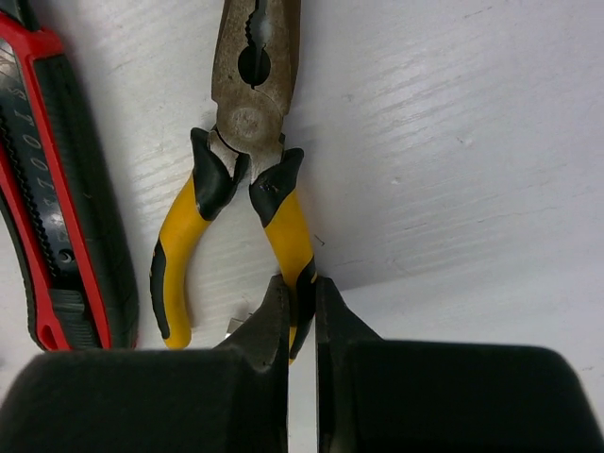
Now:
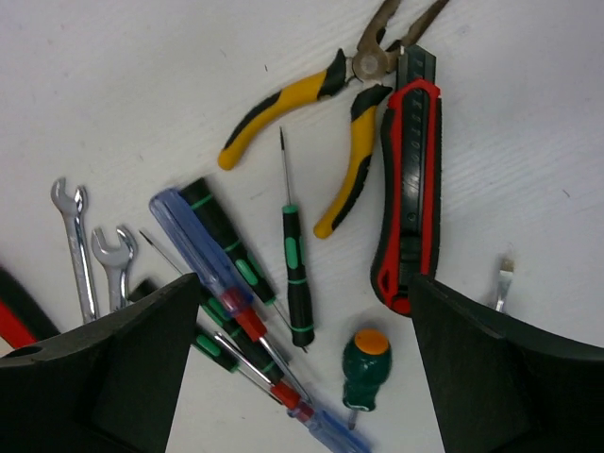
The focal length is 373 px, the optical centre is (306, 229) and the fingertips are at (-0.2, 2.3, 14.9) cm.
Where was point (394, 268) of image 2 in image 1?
[55, 323]
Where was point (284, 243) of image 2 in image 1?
out of view
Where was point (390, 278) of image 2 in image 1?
[52, 335]
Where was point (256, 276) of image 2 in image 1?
out of view
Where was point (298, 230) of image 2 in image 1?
out of view
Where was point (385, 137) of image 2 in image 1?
out of view
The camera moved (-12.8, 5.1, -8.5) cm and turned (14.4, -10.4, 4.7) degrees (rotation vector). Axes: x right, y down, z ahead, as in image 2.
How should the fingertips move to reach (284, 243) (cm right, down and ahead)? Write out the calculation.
Same point in image 1: out of view, so can't triangulate
Depth by eye ≈ 23.9 cm
Right of the camera = (x − centre x) × depth ÷ focal length = (284 − 306) × 23.9 ÷ 373 = -1.4 cm
Down from the camera = (y − centre y) × depth ÷ focal length = (243 − 229) × 23.9 ÷ 373 = 0.9 cm
From the fingertips = (right, down, depth) − fingertips = (-1.4, 0.9, 23.9) − (-0.2, 2.3, 14.9) = (-1.2, -1.4, 9.0) cm
Between the fingers? no
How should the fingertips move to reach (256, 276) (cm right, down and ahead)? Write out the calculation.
Same point in image 1: out of view, so can't triangulate
Depth by eye ≈ 25.0 cm
Right of the camera = (x − centre x) × depth ÷ focal length = (256 − 306) × 25.0 ÷ 373 = -3.4 cm
Down from the camera = (y − centre y) × depth ÷ focal length = (276 − 229) × 25.0 ÷ 373 = 3.2 cm
From the fingertips = (right, down, depth) − fingertips = (-3.4, 3.2, 25.0) − (-0.2, 2.3, 14.9) = (-3.2, 0.9, 10.1) cm
Between the fingers? no
